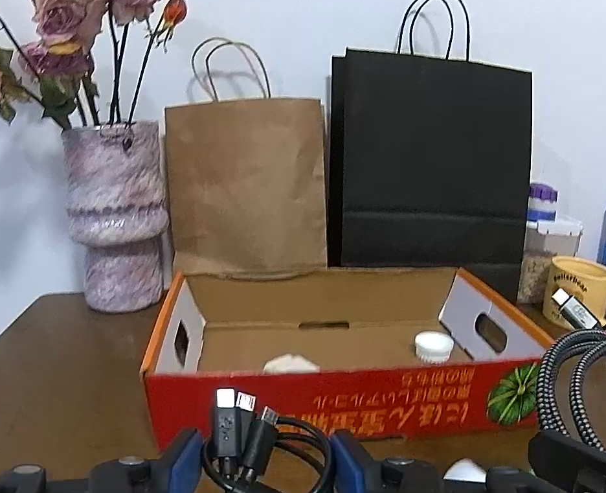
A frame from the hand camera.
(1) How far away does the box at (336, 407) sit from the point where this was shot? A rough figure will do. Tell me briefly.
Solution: The z-distance from the camera to the box at (336, 407) is 0.33m.
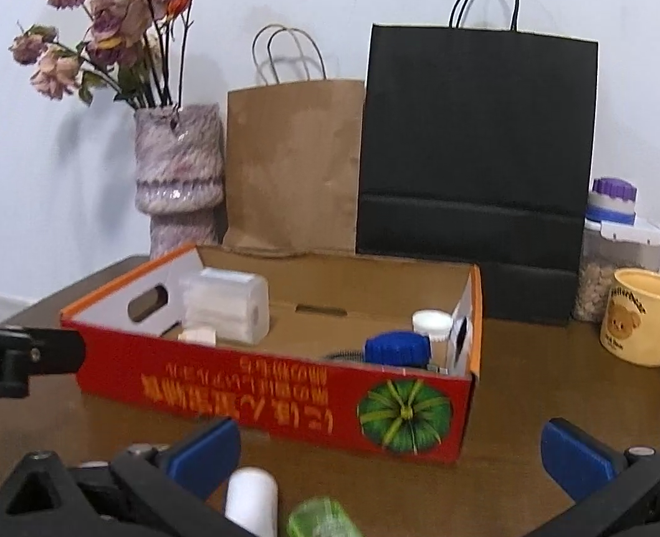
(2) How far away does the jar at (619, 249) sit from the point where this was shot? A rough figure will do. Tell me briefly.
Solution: The z-distance from the camera to the jar at (619, 249) is 0.45m.
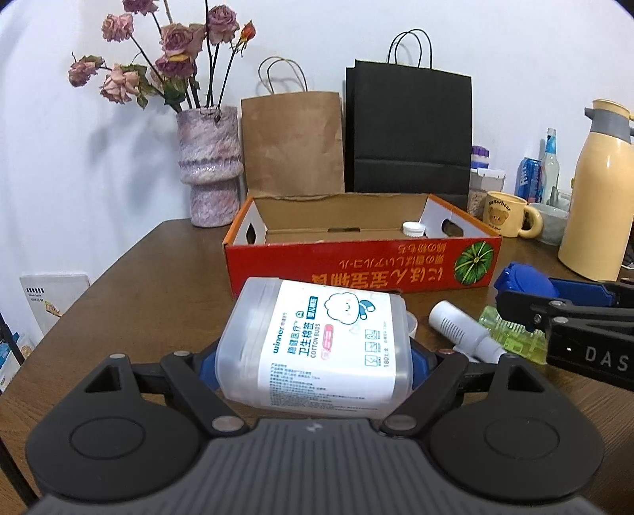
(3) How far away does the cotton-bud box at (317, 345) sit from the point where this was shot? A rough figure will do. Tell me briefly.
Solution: The z-distance from the camera to the cotton-bud box at (317, 345) is 0.12m.
